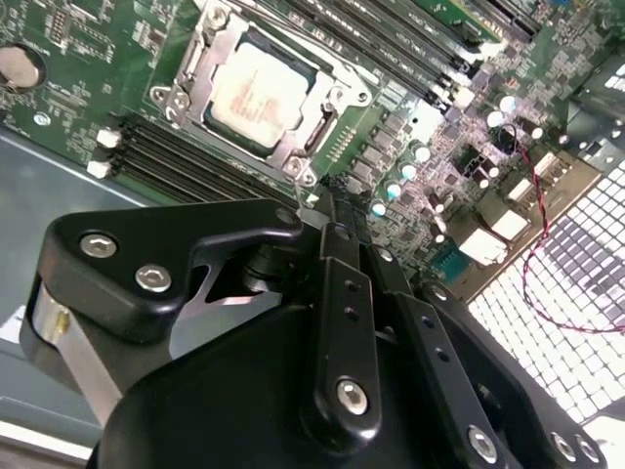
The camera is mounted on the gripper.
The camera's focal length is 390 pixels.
In the actual world, the cpu at (256, 95) is how far from the surface at (117, 361), in centimetres? Leave out the unit.
16.2

What distance separates the surface at (562, 303) from the surface at (257, 168), in centimetres? Leave out the unit.
17.1

More than 10 centimeters between the camera and the cpu at (256, 95)? True or false?
True.

Estimate depth: the surface at (122, 185). Give it in centimetres. Leave out the unit.
23.4

Which is the more distant of the surface at (257, 168) and the surface at (117, 361)?
surface at (257, 168)

I'd like the distance from the camera to the surface at (462, 258). Give it in centimetres. Leave out the unit.
24.8

